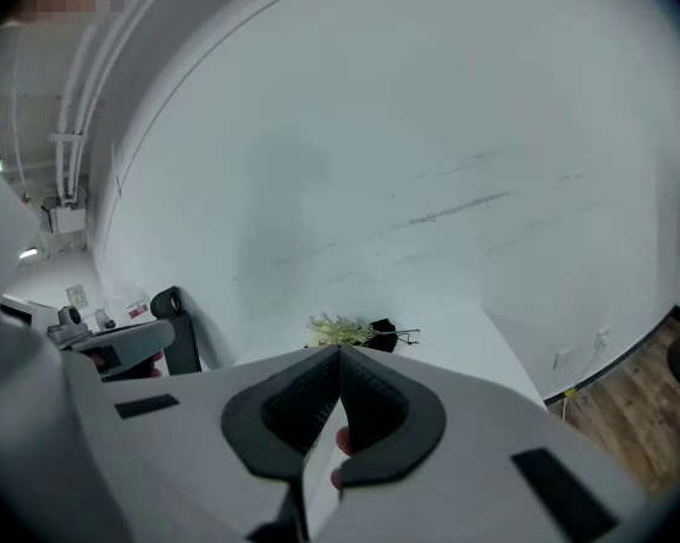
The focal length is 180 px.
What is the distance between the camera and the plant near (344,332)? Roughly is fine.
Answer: 55 cm
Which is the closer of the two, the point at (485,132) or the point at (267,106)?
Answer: The point at (485,132)
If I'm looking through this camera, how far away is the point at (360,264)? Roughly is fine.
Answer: 55 cm
